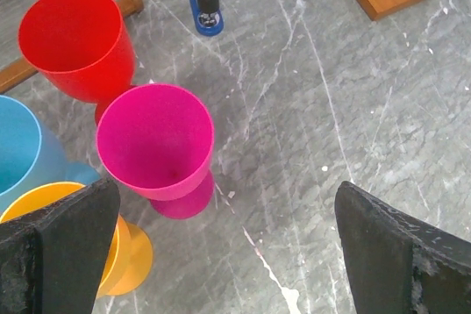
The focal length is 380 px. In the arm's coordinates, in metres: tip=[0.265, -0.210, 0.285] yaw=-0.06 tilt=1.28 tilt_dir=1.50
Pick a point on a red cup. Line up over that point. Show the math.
Red cup: at (73, 35)
Going straight down, the gripper lands at: (222, 256)
Error right in the image ≈ -0.146 m
Error up in the image ≈ 0.183 m
Image right, in the arm's axes = (cos(yaw), sin(yaw)) = (cos(-0.06), sin(-0.06)) = (0.998, -0.060)
Image up, in the arm's axes = (-sin(yaw), cos(yaw)) = (0.060, 0.998)
Move = error right × image right + error up × image up = -0.146 × (0.998, -0.060) + 0.183 × (0.060, 0.998) = (-0.135, 0.191) m
New position = tip + move = (0.265, -0.210) + (-0.135, 0.191) = (0.130, -0.019) m
Length of the move = √((-0.135)² + 0.191²) = 0.234 m
Lined up before the move (within 0.02 m)? 0.234 ≥ 0.02, so no
